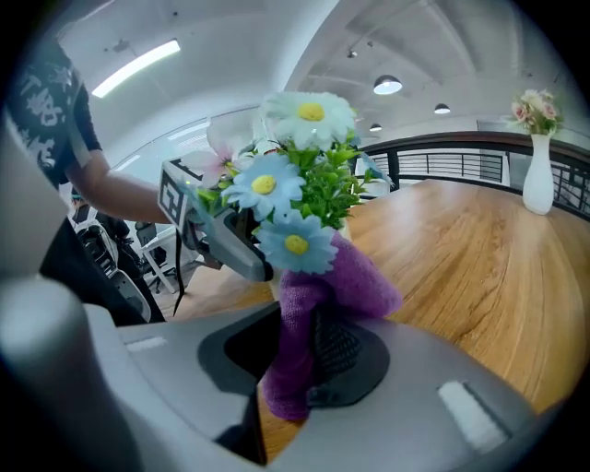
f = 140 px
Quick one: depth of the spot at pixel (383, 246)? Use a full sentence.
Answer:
As far as I can tell, the spot at pixel (383, 246) is 0.203m from the camera.
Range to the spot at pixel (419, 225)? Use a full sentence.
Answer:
The spot at pixel (419, 225) lies at roughly 0.220m from the camera.
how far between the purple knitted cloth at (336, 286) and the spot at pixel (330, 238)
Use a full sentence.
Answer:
Measured point to point, the purple knitted cloth at (336, 286) and the spot at pixel (330, 238) are 0.035m apart.
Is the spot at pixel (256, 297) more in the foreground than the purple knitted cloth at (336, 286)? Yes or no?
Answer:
No.
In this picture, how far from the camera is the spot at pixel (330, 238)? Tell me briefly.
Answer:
The depth of the spot at pixel (330, 238) is 0.090m.
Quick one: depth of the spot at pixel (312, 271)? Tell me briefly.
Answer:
The depth at the spot at pixel (312, 271) is 0.092m.
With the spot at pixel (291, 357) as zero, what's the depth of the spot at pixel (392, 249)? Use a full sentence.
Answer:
How much farther the spot at pixel (392, 249) is than the spot at pixel (291, 357) from the camera: 0.103m.
